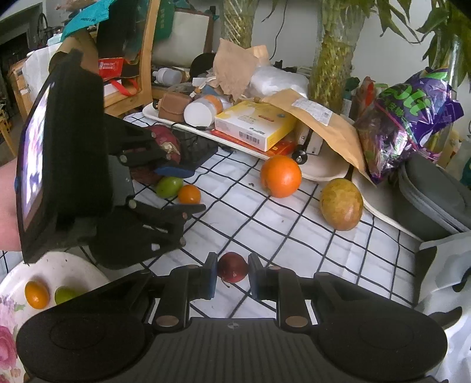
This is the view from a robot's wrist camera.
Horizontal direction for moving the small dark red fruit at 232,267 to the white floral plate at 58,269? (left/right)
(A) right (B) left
B
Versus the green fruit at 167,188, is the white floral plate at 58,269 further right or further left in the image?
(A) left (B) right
A
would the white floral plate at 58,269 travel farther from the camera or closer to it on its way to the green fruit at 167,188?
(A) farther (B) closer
A
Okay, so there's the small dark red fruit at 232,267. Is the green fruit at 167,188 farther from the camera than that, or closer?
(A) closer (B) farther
B
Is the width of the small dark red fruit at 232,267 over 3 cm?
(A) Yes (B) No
B
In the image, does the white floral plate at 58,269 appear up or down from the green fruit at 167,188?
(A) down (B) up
A
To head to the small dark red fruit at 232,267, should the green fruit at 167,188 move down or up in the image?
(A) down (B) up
A
